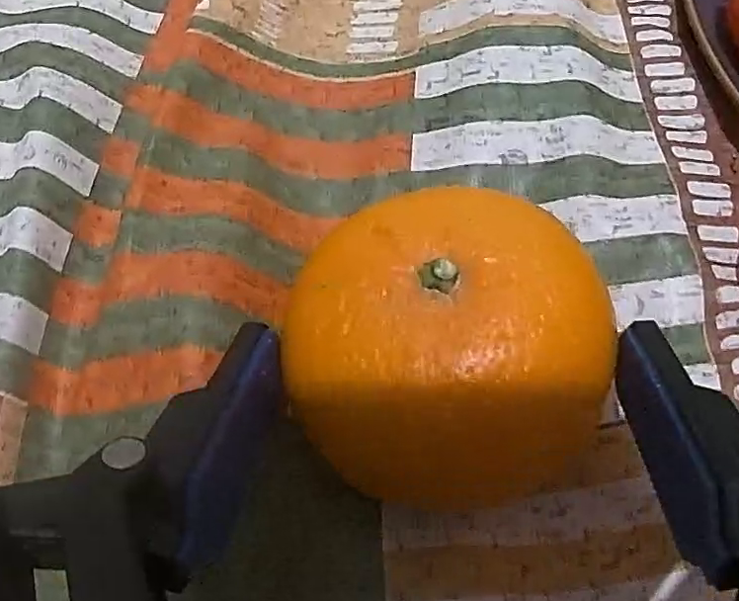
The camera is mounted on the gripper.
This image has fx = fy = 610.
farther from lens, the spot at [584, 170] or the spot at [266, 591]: the spot at [584, 170]
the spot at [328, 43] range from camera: 18.4 centimetres
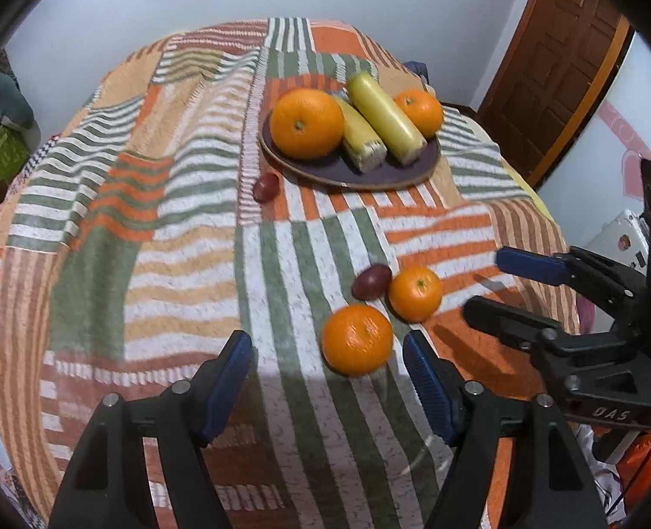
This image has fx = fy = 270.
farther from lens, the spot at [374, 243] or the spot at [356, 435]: the spot at [374, 243]
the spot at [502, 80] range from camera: 129.9 centimetres
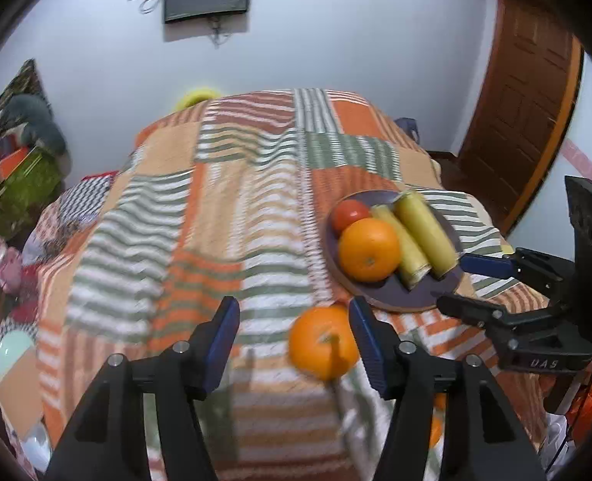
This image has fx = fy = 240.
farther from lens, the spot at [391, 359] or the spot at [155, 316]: the spot at [155, 316]
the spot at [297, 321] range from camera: 18.4 centimetres
